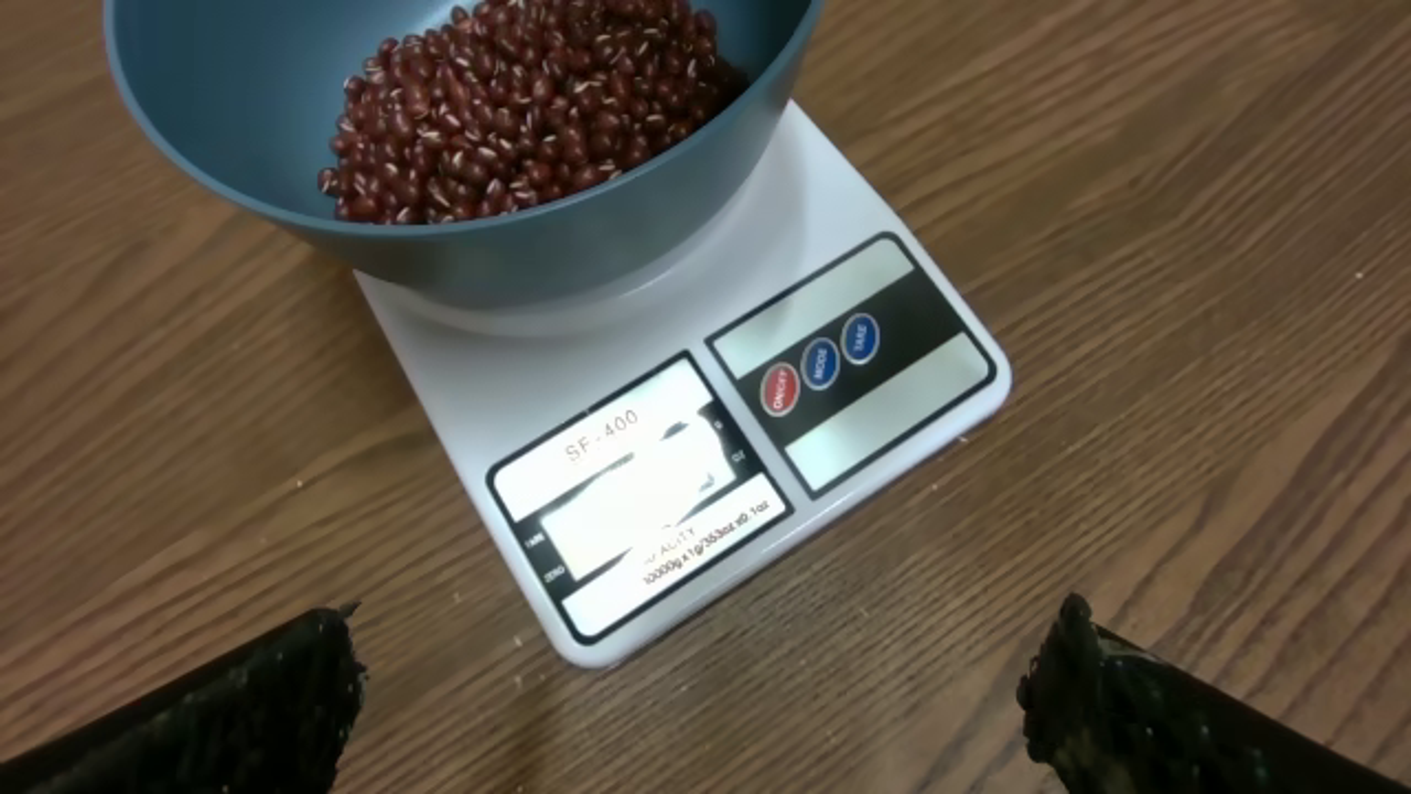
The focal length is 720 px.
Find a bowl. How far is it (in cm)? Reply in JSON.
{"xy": [232, 67], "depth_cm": 18.7}
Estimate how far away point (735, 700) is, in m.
0.194
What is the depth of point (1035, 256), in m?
0.239
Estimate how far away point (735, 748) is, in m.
0.190
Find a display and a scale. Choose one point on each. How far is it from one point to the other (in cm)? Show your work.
Display: pixel (640, 492), depth ≈ 19.8 cm
Scale: pixel (673, 415), depth ≈ 20.4 cm
Gap in the image plane ≈ 2.3 cm
Depth gap = 20.4 - 19.8 = 0.6 cm
Distance = √(gap in the image plane² + depth gap²) = √(2.3² + 0.6²) = 2.4 cm
